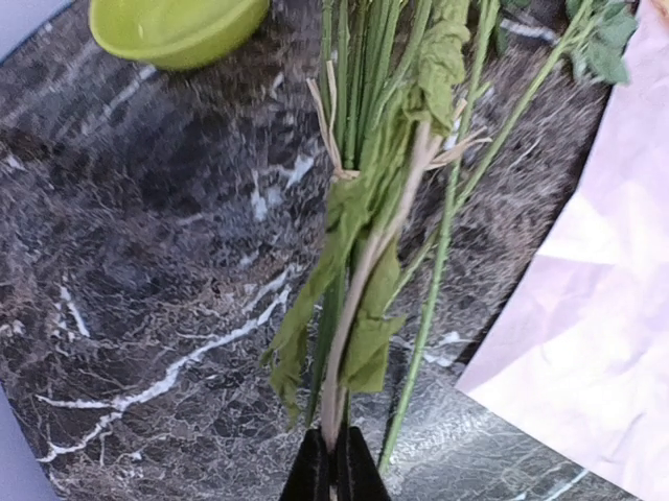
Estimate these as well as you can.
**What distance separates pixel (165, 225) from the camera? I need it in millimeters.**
Depth: 194 millimeters.

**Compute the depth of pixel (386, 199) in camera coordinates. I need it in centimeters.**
About 8.3 centimeters.

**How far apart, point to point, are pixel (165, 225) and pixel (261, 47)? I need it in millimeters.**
roughly 122 millimeters

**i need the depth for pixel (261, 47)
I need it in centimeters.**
Looks like 19.1 centimeters.

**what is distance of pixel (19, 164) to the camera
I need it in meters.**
Looks like 0.201 meters.

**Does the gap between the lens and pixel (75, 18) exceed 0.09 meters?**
Yep

